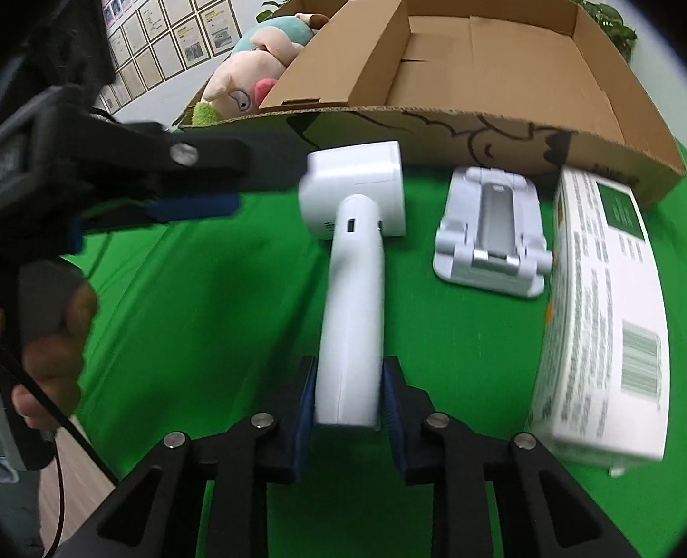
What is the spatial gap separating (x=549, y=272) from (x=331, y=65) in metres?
0.258

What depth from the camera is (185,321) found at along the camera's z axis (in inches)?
7.62

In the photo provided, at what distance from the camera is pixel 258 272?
0.205 meters

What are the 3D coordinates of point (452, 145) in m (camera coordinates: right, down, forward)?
(0.085, -0.105, 0.202)

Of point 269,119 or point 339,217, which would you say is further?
point 269,119

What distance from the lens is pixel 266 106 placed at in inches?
8.91

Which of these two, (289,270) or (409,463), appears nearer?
(409,463)

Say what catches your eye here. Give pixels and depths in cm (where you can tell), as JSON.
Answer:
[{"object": "plush toy", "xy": [252, 82], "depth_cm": 23.8}, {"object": "cardboard box", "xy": [490, 120], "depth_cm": 16.3}, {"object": "white hair dryer", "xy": [352, 286], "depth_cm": 13.5}, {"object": "green cloth", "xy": [195, 320], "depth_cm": 19.2}, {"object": "white folding stand", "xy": [490, 239]}, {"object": "white printed carton", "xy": [604, 310]}]

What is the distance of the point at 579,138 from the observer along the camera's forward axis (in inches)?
5.43

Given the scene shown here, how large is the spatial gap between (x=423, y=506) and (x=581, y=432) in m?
0.081

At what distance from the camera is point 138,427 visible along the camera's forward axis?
15.1cm

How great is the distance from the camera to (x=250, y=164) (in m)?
0.091

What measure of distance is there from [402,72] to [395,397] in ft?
1.132

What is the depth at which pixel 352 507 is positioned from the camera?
11.2cm

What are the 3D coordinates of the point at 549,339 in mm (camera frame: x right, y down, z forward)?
(116, 33, 133)

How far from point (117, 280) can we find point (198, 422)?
0.200 m

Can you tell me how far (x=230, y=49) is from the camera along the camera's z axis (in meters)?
1.136

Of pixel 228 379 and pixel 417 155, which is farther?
pixel 417 155
